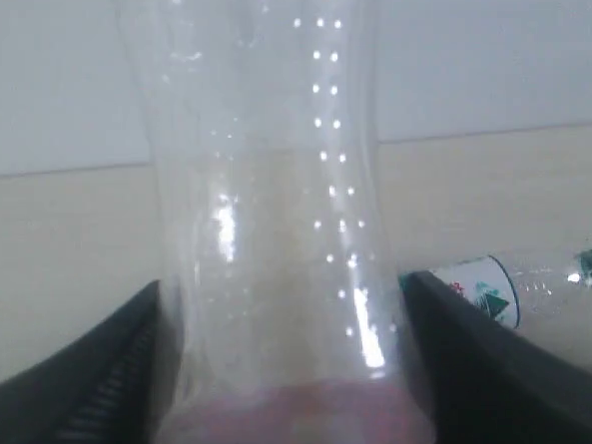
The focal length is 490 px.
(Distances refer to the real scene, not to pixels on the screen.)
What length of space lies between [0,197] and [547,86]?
560 millimetres

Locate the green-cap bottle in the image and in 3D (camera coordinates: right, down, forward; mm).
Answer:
(529, 285), at (212, 58, 456)

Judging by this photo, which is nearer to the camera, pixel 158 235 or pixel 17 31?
pixel 17 31

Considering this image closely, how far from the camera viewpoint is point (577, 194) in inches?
19.61

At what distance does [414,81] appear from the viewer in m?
0.436

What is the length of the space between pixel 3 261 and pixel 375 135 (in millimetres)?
395

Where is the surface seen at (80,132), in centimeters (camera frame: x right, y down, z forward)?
(-21.0, -8.8, 47.6)

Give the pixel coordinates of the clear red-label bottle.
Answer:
(270, 206)

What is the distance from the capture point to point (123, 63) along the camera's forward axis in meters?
0.394

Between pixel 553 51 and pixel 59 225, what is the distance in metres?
0.489

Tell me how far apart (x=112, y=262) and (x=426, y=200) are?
0.320 metres

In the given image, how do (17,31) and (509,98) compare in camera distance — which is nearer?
(17,31)

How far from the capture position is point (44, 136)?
47.9 cm

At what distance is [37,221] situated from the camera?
0.508 meters

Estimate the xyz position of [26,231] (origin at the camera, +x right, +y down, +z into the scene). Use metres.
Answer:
(-0.275, 0.010, 0.502)

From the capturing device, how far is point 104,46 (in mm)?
371

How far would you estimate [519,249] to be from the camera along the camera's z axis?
473 millimetres

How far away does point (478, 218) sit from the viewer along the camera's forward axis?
49.0cm
